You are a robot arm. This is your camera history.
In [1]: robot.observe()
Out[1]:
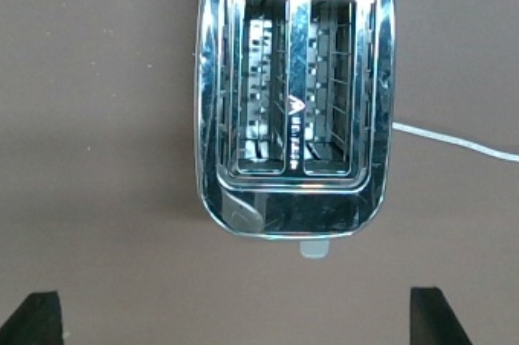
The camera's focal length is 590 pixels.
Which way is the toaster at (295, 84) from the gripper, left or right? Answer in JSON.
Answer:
{"estimate": "right"}
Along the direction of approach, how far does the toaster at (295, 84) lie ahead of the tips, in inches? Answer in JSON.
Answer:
{"estimate_in": 11.6}
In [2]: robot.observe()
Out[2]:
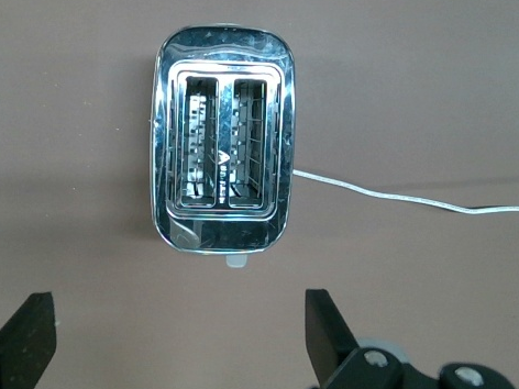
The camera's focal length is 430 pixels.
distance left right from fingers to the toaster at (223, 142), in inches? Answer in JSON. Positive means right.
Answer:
{"right_in": 1.2}
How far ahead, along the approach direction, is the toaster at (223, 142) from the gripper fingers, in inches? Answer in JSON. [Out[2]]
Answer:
{"estimate_in": 11.6}
